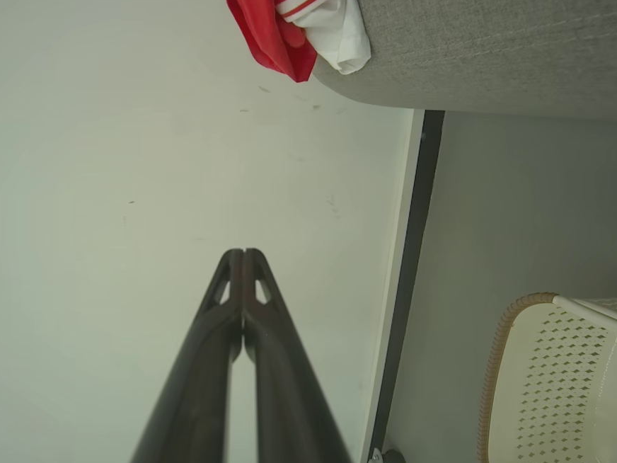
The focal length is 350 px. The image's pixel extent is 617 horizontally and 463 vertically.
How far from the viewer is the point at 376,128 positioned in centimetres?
64.9

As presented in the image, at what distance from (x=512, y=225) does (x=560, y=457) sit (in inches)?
12.65

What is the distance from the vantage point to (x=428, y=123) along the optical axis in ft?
2.18

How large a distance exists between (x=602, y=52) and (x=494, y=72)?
6.1 cm

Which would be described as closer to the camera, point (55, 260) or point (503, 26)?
point (503, 26)

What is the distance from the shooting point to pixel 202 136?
57.6 centimetres

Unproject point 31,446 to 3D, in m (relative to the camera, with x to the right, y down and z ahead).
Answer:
(-0.677, 0.530, 0.708)

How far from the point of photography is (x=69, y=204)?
0.56m

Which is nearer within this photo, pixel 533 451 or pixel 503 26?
pixel 503 26

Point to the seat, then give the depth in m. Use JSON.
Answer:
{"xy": [526, 39], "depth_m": 0.171}

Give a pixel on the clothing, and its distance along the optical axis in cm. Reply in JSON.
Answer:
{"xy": [293, 15], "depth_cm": 26.8}

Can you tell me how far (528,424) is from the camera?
459 mm

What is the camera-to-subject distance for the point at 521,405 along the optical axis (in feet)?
1.48

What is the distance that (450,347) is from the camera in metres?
0.71

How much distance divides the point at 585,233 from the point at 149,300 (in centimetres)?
70.8

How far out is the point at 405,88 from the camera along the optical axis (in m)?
0.30

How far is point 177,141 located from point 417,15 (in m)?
0.45

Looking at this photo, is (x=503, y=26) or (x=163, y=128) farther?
(x=163, y=128)

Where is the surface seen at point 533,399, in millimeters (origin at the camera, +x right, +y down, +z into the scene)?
(280, 211, 452)
